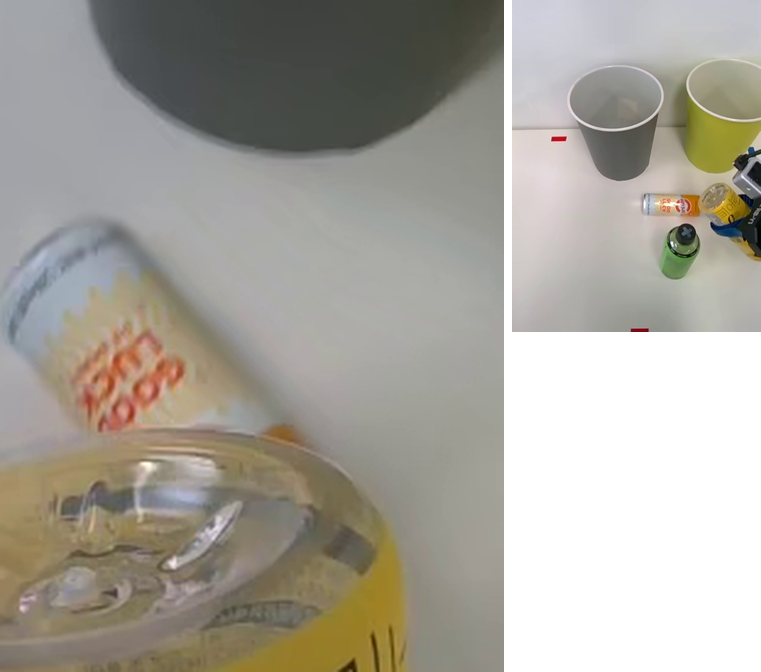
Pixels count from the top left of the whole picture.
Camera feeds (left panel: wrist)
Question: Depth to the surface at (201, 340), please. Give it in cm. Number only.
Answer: 29

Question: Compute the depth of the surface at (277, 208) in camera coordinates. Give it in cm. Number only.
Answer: 37

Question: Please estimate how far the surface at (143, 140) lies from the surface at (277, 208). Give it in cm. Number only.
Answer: 6

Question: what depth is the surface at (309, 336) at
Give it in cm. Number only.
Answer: 35

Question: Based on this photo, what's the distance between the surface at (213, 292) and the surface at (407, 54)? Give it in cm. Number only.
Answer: 10

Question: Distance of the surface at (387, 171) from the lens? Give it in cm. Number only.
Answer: 38

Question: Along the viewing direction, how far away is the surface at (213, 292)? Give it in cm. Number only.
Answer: 35

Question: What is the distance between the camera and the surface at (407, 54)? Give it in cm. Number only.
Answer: 35

